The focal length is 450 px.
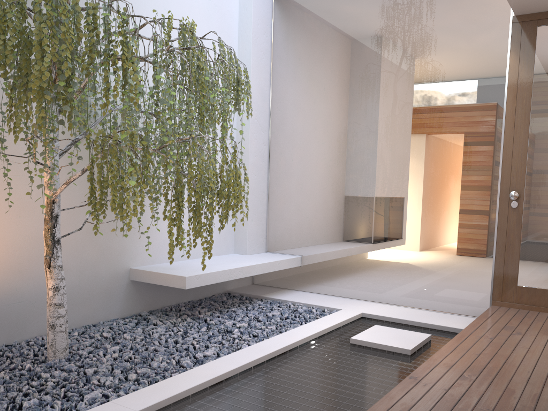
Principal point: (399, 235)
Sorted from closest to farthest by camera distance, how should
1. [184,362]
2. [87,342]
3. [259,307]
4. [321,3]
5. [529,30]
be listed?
1. [184,362]
2. [87,342]
3. [529,30]
4. [259,307]
5. [321,3]

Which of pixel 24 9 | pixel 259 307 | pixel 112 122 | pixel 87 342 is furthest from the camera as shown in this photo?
pixel 259 307

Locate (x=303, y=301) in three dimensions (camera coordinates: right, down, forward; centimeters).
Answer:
(-95, 65, 446)

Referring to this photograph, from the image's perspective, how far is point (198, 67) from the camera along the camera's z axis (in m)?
2.76

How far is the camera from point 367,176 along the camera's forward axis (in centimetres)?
446

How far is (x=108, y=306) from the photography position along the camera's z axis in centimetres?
371

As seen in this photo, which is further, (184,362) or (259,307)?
(259,307)

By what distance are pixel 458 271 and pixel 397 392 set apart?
80.8 inches

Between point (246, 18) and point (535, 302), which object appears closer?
point (535, 302)

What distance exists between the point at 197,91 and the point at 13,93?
3.62ft

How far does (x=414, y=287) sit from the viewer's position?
14.1 ft

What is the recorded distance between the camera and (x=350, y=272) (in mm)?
4605

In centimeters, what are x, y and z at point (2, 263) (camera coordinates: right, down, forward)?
(-268, 19, 303)

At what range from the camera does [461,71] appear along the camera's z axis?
157 inches

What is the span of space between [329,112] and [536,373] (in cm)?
330

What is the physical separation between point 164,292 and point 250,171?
1.46m

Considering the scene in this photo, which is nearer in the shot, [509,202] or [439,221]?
[509,202]

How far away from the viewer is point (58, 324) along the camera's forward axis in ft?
9.30

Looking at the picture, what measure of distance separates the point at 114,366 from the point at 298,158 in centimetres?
268

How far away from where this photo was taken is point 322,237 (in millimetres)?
4727

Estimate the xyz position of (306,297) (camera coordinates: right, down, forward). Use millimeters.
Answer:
(-955, 634, 4614)

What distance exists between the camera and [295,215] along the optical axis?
487 centimetres

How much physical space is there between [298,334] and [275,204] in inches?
78.8
